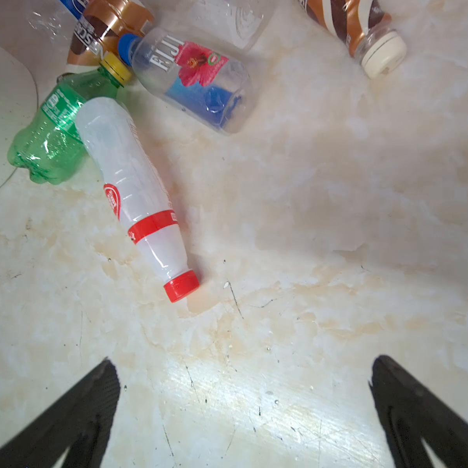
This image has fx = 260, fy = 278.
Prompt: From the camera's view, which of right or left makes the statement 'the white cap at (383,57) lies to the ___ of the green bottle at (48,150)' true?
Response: right

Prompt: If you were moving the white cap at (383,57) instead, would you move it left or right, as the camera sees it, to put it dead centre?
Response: left

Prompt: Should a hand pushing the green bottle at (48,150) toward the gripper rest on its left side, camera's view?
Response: yes

